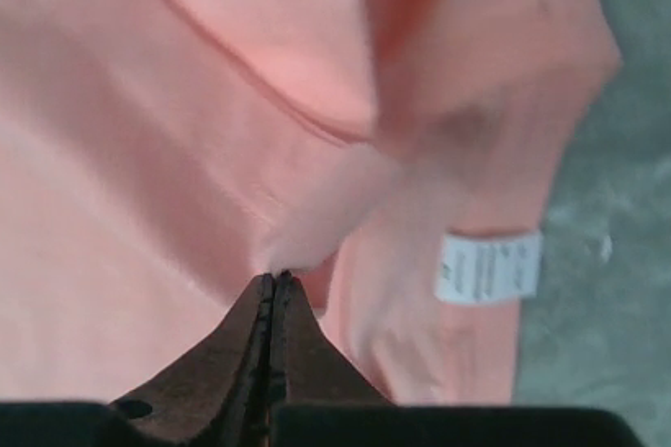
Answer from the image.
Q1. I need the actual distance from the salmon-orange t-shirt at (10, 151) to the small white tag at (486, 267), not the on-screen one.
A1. The distance separating the salmon-orange t-shirt and the small white tag is roughly 7 inches.

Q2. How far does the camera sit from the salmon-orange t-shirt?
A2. In camera coordinates, the salmon-orange t-shirt has a depth of 9 inches.

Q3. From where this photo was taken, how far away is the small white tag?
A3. Along the camera's viewing axis, the small white tag is 9 inches out.

